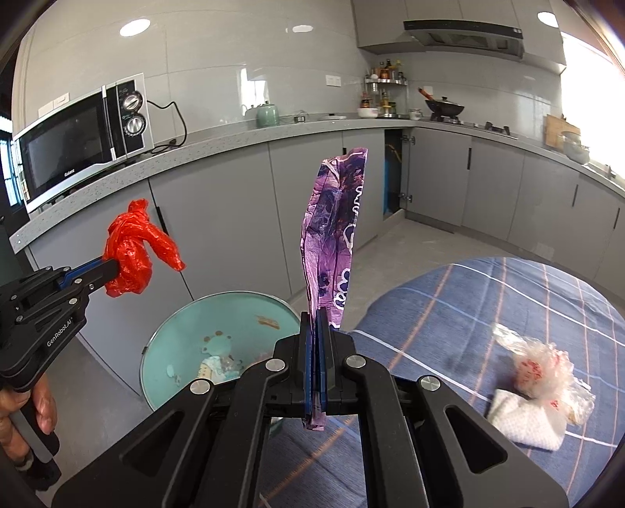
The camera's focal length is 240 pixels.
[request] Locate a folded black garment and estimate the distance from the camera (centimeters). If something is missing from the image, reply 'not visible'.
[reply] not visible
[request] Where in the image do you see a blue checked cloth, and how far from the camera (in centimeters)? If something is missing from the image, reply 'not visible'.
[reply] (488,312), 23.3 centimeters
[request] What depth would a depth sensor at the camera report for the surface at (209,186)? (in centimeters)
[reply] 62.7 centimeters
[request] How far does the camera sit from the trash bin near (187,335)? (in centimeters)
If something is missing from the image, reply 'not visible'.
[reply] 32.4 centimeters
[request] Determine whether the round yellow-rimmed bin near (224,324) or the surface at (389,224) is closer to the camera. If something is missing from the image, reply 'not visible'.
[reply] not visible
